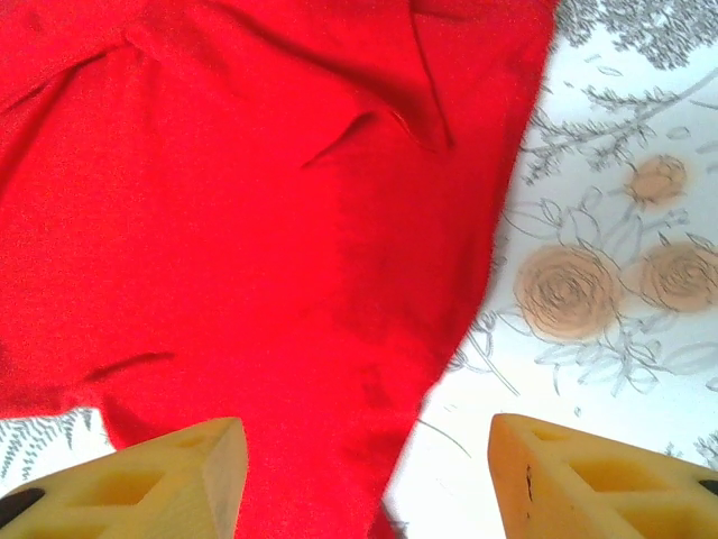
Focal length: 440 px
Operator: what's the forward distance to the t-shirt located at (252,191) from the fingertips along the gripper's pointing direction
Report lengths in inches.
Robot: 6.3
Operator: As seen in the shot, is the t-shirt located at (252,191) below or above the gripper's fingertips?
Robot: Above
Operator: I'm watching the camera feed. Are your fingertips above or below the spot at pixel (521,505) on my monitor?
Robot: Above
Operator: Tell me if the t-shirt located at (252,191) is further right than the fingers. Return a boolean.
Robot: False
